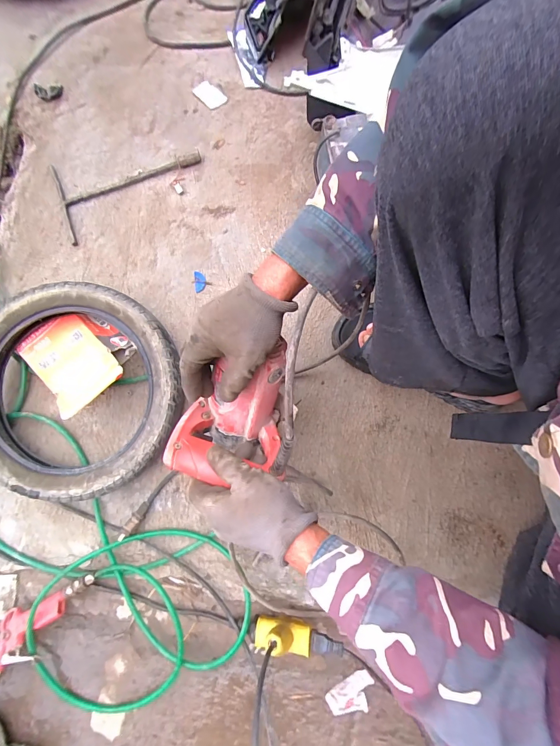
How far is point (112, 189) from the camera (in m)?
0.624
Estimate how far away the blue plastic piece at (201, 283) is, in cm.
60.4
